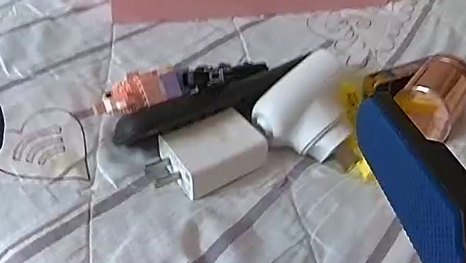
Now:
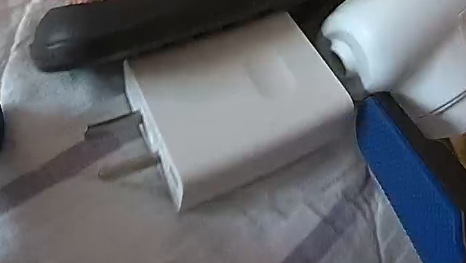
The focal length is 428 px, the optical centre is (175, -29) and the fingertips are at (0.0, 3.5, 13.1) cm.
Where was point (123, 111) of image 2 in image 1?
[160, 159]
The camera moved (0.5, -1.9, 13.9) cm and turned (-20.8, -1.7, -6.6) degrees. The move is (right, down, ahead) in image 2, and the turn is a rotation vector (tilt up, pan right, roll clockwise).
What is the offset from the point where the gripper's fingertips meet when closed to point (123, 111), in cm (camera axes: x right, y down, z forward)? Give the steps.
In image 1: (160, 159)
Lens distortion: too large to triangulate
Depth ~ 11.3 cm
Right of the camera ~ -1.4 cm
Down from the camera ~ 3.9 cm
From the fingertips = (right, down, depth) - fingertips = (-1.4, 3.9, 11.3) - (0.0, 3.5, 13.1) = (-1.4, 0.4, -1.8) cm
Is that point where the fingertips would close? yes
